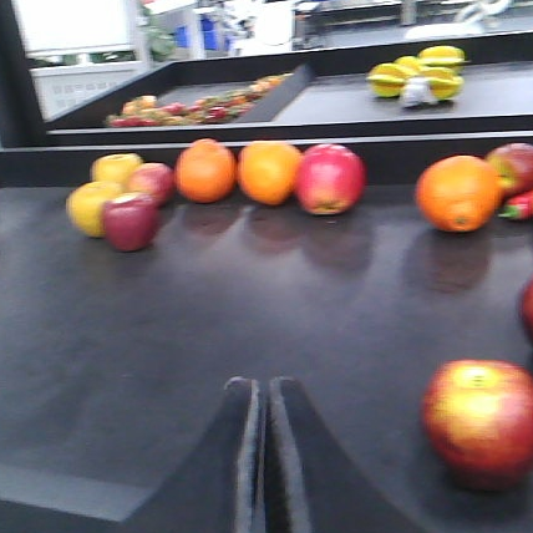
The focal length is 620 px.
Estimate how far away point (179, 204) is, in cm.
99.5
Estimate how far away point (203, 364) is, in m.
0.587
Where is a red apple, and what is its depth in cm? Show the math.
Location: (485, 411)
Opposite edges: (485, 360), (485, 490)
Apparent size = 490 - 360 = 130 px
Real size ≈ 8.2 cm
Depth = focal length * real size / apparent size = 620 * 8.2 / 130 = 39.1 cm
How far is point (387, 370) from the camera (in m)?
0.541
